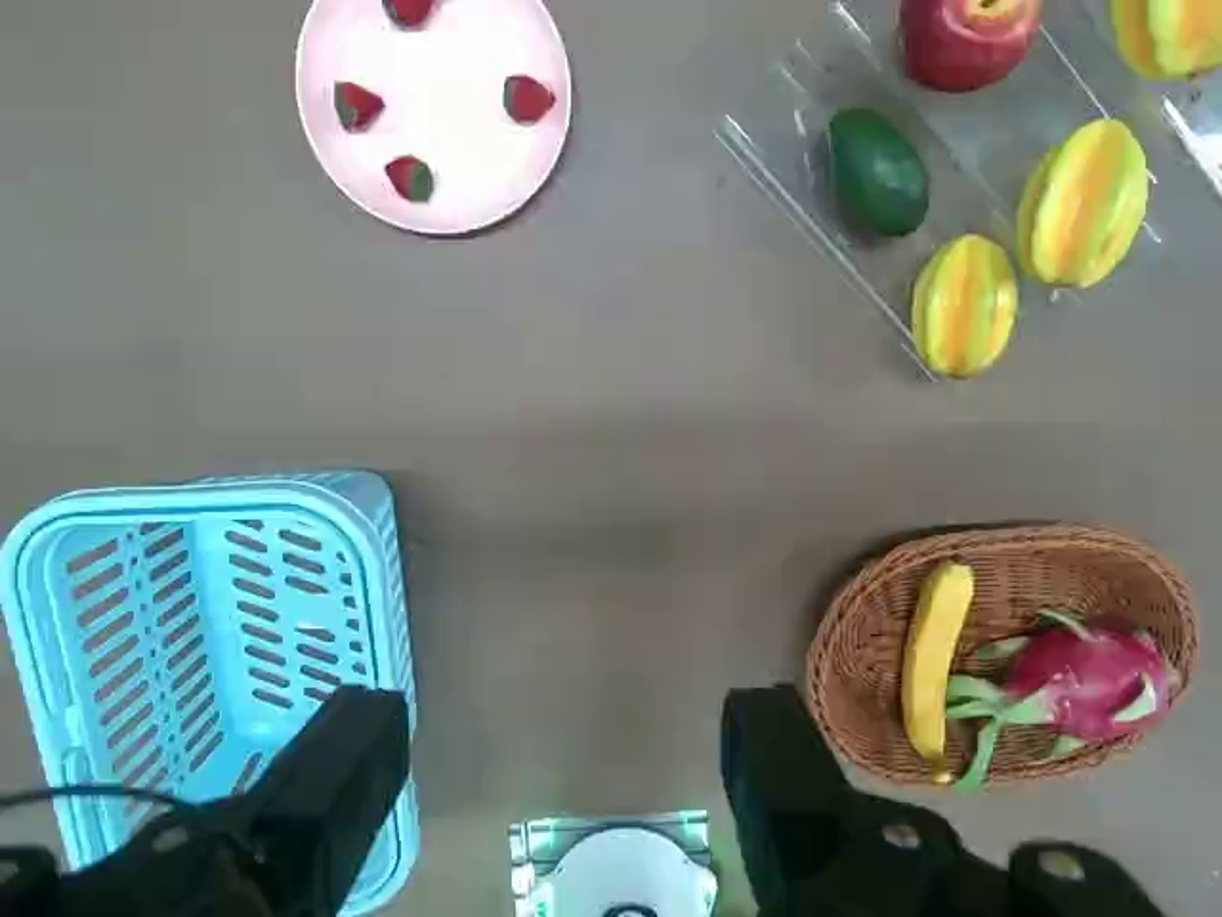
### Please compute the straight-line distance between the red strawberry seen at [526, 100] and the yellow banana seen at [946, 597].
About 51.6 cm apart.

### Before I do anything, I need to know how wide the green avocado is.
Roughly 6.3 cm.

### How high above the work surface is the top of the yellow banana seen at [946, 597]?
It reaches 7.0 cm.

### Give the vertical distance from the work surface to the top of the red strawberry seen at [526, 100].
Its top is 2.7 cm up.

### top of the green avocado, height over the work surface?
Its top is 8.5 cm up.

